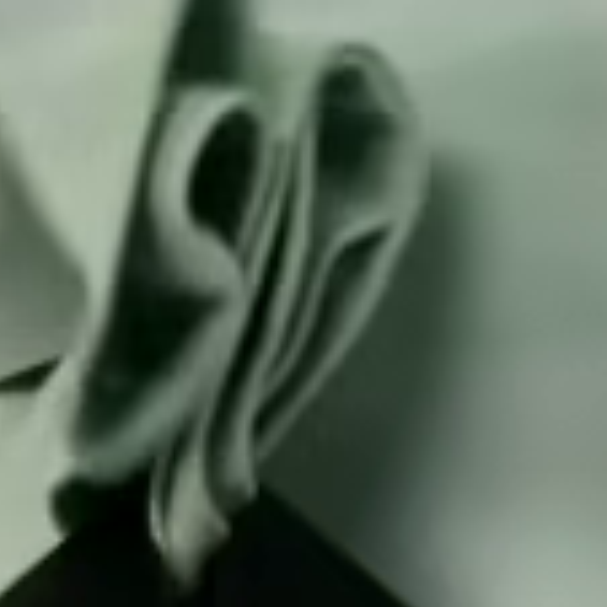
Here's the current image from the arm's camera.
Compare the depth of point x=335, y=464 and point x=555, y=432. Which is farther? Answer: point x=335, y=464
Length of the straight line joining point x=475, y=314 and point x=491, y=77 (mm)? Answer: 31 millimetres
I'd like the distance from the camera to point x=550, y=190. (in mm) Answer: 147 millimetres
